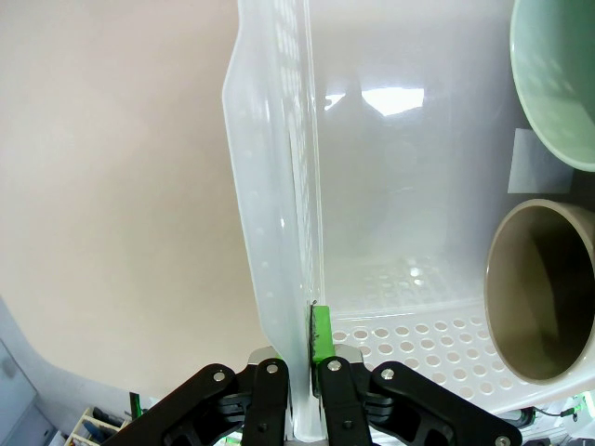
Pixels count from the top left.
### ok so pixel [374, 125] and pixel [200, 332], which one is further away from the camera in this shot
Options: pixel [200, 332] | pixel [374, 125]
pixel [200, 332]

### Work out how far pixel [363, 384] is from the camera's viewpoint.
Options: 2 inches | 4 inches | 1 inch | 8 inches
4 inches

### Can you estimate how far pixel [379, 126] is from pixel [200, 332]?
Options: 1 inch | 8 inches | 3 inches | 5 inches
8 inches

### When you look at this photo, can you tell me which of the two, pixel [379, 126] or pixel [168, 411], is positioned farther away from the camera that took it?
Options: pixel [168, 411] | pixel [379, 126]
pixel [379, 126]

